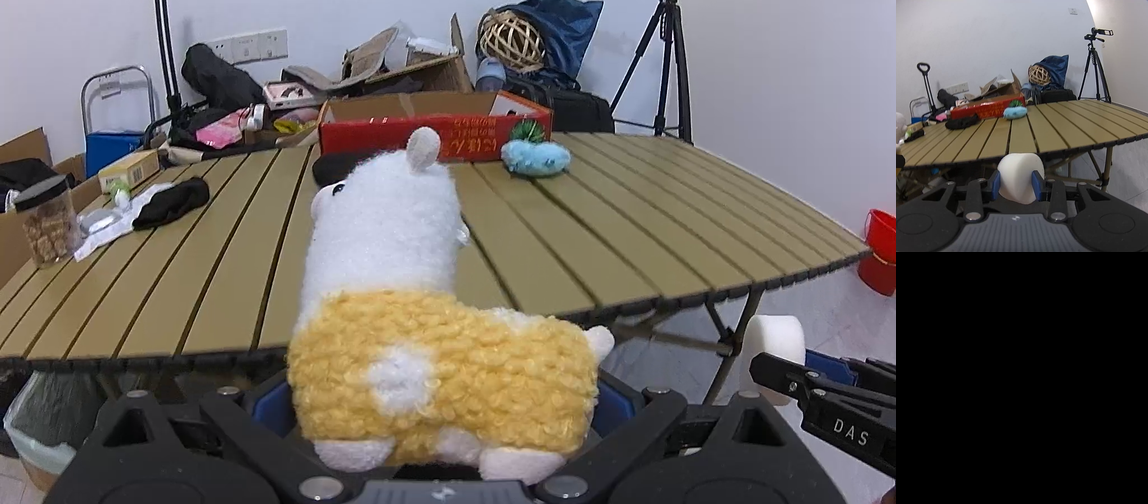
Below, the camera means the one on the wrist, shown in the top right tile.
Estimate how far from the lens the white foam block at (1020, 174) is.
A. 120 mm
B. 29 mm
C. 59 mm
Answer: A
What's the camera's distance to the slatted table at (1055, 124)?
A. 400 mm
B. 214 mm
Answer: A
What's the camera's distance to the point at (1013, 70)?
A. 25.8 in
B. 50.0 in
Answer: B
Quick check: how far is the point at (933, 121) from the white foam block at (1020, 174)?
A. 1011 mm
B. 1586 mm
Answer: A
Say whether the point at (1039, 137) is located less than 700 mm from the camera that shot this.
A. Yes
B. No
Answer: A
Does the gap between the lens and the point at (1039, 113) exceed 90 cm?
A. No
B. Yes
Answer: A
